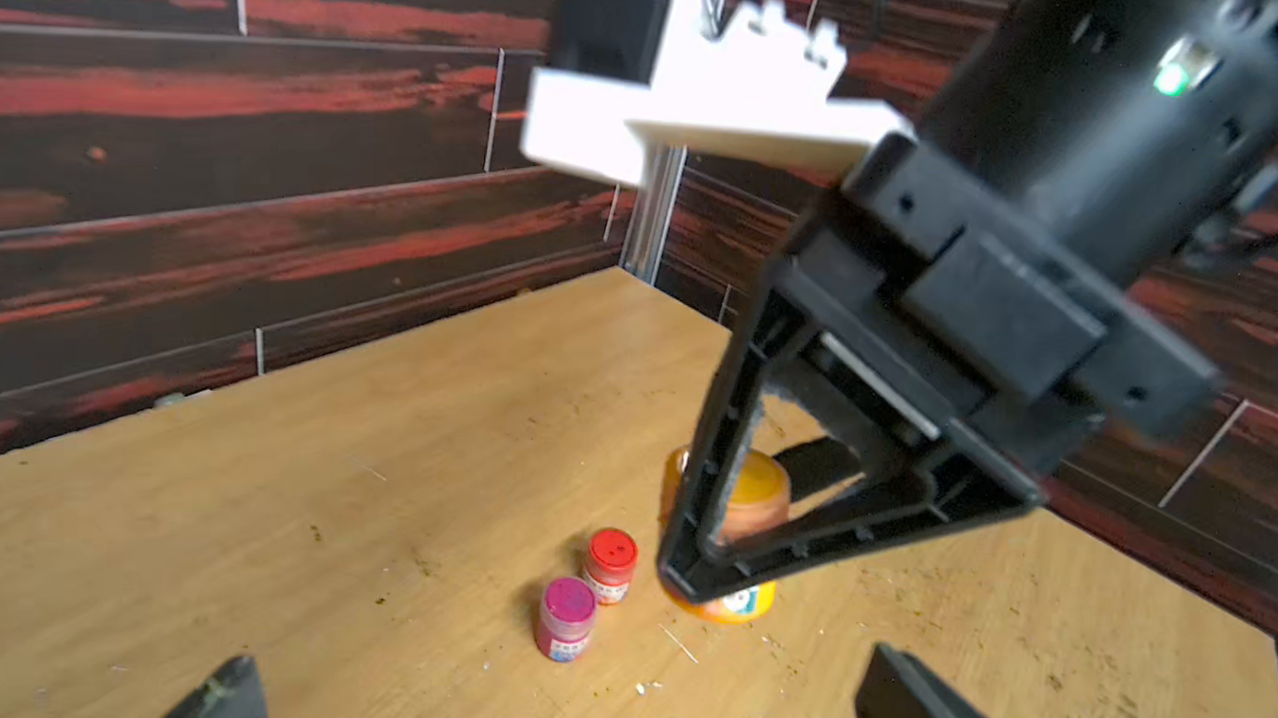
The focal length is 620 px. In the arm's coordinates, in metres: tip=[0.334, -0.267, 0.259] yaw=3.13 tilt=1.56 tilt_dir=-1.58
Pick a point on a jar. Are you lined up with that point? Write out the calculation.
Jar: pixel (760, 499)
Where the gripper would land if it went straight down: below the image
Offset right in the image ≈ 0.054 m
Offset up in the image ≈ 0.062 m
Image right, in the arm's axes = (cos(yaw), sin(yaw)) = (cos(3.13), sin(3.13)) = (-1.000, 0.012)
Image up, in the arm's axes = (-sin(yaw), cos(yaw)) = (-0.012, -1.000)
Move = offset right * image right + offset up * image up = 0.054 * (-1.000, 0.012) + 0.062 * (-0.012, -1.000) = (-0.055, -0.061) m
Goal = tip + move = (0.334, -0.267) + (-0.055, -0.061) = (0.279, -0.328) m
Length of the move = sqrt((-0.055)^2 + (-0.061)^2) = 0.082 m
Lined up (within 0.02 m)? 0.082 >= 0.02, so no
